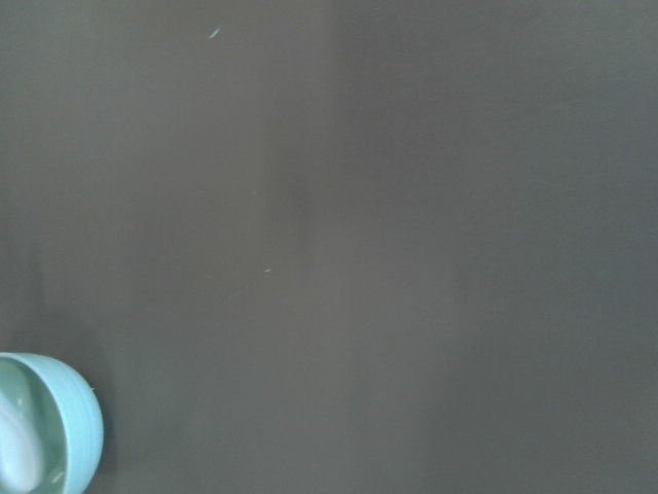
pixel (x=553, y=318) depth estimate - 248mm.
estimated 3D distance, pixel (x=553, y=318) to pixel (x=593, y=309) - 19mm.
camera proximity pixel (x=58, y=257) vs pixel (x=549, y=248) - Pixel (x=549, y=248).
camera depth of pixel (x=472, y=303) - 263mm.
estimated depth of pixel (x=593, y=309) - 241mm.
